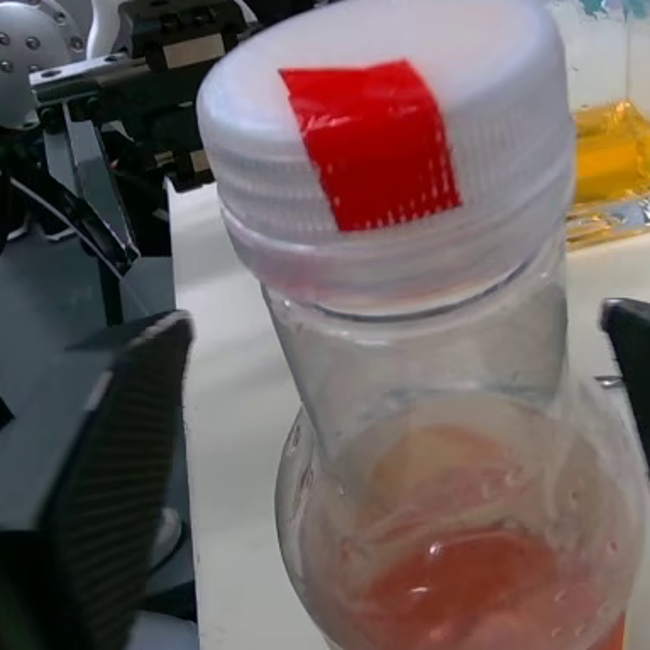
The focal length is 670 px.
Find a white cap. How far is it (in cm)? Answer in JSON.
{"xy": [510, 124], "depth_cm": 5.8}
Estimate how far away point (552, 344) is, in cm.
8.4
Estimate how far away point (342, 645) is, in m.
0.111
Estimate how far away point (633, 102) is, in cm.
29.7
